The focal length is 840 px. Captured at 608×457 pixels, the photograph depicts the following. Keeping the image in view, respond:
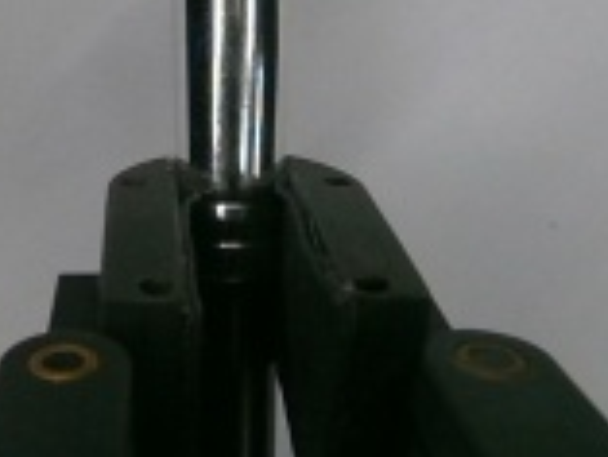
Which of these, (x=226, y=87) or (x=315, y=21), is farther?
(x=315, y=21)

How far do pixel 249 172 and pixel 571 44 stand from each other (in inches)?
3.67

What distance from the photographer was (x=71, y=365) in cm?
6.9

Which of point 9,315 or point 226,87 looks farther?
point 9,315

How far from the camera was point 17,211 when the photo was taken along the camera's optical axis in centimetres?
14.6

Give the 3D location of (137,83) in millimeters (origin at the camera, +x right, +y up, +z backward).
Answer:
(-30, 27, -150)

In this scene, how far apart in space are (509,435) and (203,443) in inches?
1.34

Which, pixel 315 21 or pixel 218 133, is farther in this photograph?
pixel 315 21

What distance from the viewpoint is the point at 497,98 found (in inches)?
6.16

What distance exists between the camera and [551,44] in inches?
6.22

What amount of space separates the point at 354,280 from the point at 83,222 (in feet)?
0.28

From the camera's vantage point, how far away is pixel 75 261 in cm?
14.7

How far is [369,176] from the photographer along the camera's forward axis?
0.15 m

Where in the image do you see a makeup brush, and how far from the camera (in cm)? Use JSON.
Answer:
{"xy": [226, 9], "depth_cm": 8.1}

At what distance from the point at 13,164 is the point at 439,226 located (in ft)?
0.25

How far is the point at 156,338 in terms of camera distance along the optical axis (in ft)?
0.24

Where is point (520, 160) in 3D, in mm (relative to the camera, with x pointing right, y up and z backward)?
(37, 12, -156)

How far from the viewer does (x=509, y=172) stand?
0.511 feet
